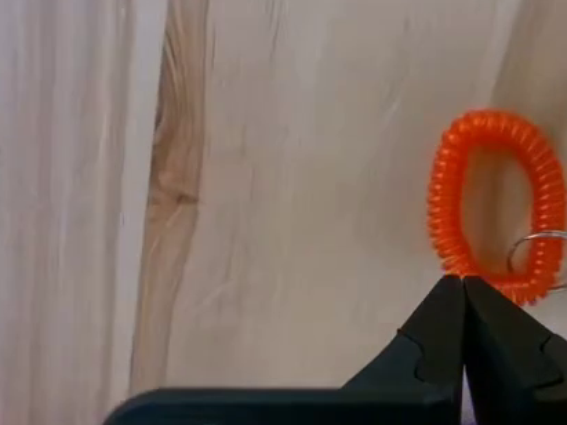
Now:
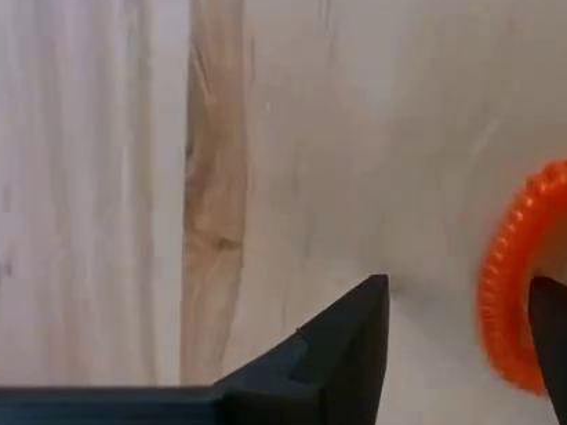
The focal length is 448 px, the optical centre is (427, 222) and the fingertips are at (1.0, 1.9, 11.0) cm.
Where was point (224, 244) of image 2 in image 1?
[182, 198]
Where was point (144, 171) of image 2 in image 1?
[119, 135]
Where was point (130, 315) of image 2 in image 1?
[95, 264]
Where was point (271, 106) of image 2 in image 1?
[226, 84]
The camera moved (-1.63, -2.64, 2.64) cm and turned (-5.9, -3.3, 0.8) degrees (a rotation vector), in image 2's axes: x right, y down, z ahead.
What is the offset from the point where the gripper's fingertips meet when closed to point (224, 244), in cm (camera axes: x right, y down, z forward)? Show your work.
Match in image 1: (182, 198)
Lens distortion: small
Corrected for the turn = (182, 198) rotated by (5.9, 3.3, -0.8) degrees = (212, 156)
Shift in y = 156 - 244 = -88 px
Pixels from centre = 156 - 222 = -66 px
Depth = (focal length * move down - pixels from centre * move ahead) / shift = (448 * (-2.64) - (-66) * 2.64) / (-88) = (-1182.72 - (-174.24)) / (-88) = -1008.48 / (-88) = 11.5 cm
Right of the camera = (x - centre x) * depth / focal length = (224 - 427) * 11.5 / 448 = -5.2 cm
Down from the camera = (y - centre y) * depth / focal length = (244 - 222) * 11.5 / 448 = 0.6 cm
From the fingertips = (right, down, depth) - fingertips = (-5.2, 0.6, 11.5) - (1.0, 1.9, 11.0) = (-6.2, -1.3, 0.5) cm
Between the fingers? no
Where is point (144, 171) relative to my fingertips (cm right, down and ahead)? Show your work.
Match in image 1: (119, 135)
Lens distortion: small
Corrected for the turn = (119, 135) rotated by (5.9, 3.3, -0.8) degrees = (147, 94)
Shift in y = 94 - 171 = -77 px
Pixels from centre = 94 - 222 = -128 px
Depth = (focal length * move down - pixels from centre * move ahead) / shift = (448 * (-2.64) - (-128) * 2.64) / (-77) = (-1182.72 - (-337.92)) / (-77) = -844.8 / (-77) = 11.0 cm
Right of the camera = (x - centre x) * depth / focal length = (144 - 427) * 11.0 / 448 = -6.9 cm
Down from the camera = (y - centre y) * depth / focal length = (171 - 222) * 11.0 / 448 = -1.3 cm
From the fingertips = (right, down, depth) - fingertips = (-6.9, -1.3, 11.0) - (1.0, 1.9, 11.0) = (-7.9, -3.2, 0.0) cm
Between the fingers? no
